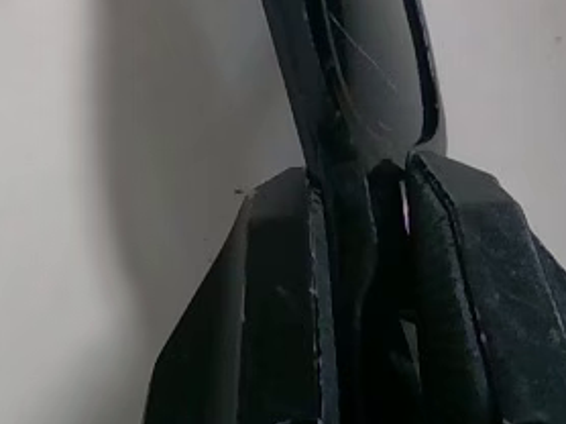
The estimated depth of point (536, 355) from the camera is 0.06 meters.
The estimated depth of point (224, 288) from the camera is 0.07 meters.
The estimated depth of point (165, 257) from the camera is 0.11 meters.
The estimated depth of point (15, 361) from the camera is 0.10 meters.
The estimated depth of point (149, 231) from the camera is 0.11 meters.
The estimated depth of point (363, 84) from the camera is 0.10 meters.
